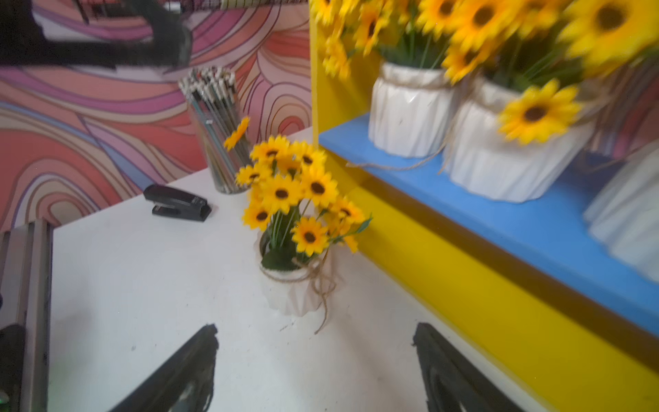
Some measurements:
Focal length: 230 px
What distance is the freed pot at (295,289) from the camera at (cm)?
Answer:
25.4 cm
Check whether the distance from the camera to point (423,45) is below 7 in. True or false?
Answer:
False
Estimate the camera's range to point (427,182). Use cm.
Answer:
22.8 cm
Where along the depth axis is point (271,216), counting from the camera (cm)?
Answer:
21.7 cm
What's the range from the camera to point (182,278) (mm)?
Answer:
320 mm
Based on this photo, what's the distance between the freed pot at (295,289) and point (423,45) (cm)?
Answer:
26.2 cm
